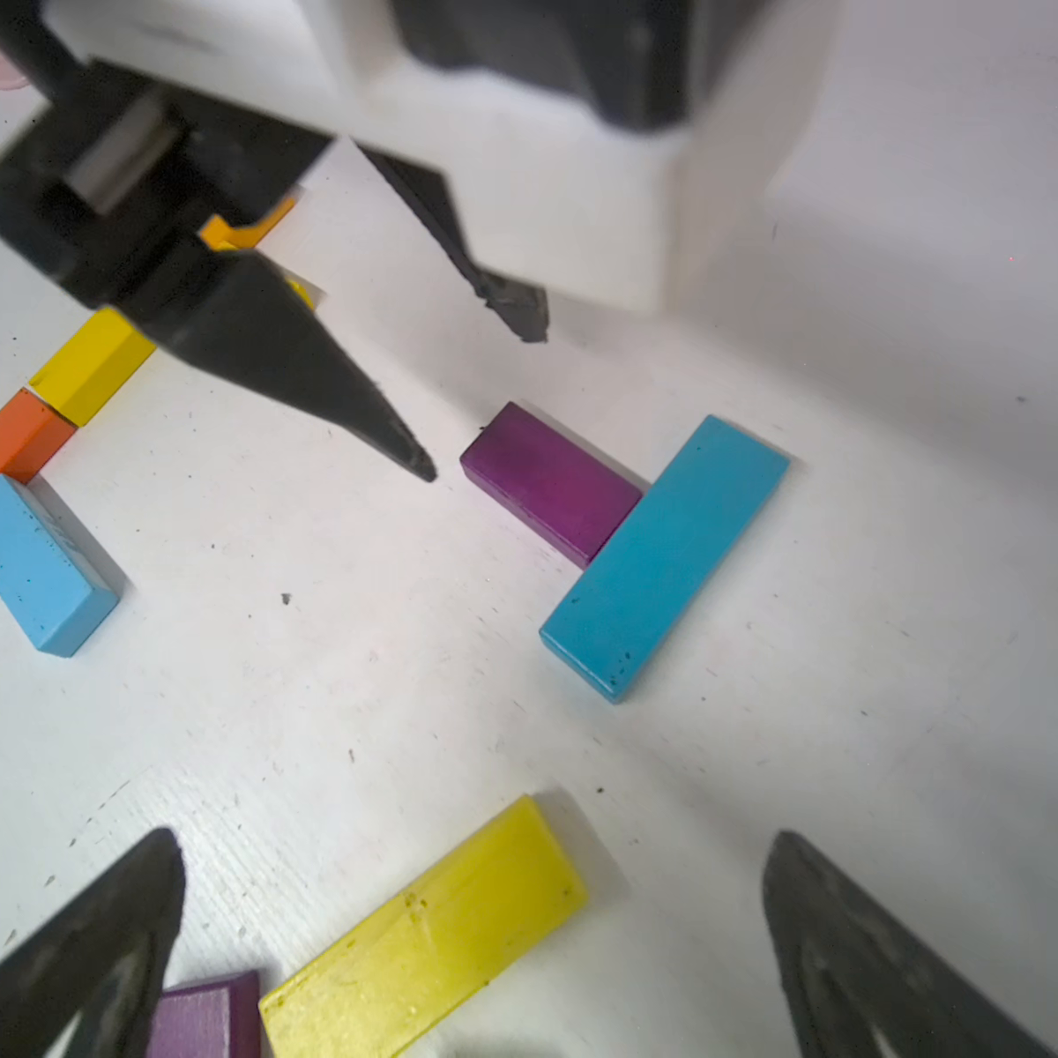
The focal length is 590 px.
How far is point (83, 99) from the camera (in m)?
0.081
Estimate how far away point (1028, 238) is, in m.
0.216
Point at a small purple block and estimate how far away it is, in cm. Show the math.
Position in the image: (545, 479)
Endpoints: (485, 428), (613, 531)
Apparent span = √((613 − 485)² + (531 − 428)²) = 164 px
Real span ≈ 5.8 cm
Distance = focal length × real span / apparent span = 590 × 5.8 / 164 = 20.9 cm
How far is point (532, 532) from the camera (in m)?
0.212
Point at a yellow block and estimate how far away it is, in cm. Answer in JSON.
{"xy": [433, 945], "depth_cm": 15.7}
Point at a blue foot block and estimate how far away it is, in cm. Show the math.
Position in the image: (622, 607)
Endpoints: (576, 670), (748, 436)
Apparent span = √((748 − 576)² + (670 − 436)²) = 290 px
Real span ≈ 9.1 cm
Distance = focal length × real span / apparent span = 590 × 9.1 / 290 = 18.5 cm
